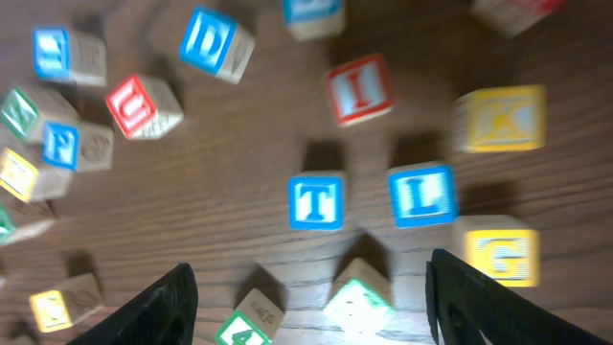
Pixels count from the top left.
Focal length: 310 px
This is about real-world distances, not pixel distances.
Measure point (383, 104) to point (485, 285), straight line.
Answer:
About 11 cm, straight-line.
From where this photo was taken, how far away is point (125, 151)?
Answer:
Around 24 cm.
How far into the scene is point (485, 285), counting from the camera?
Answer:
7 cm or so.
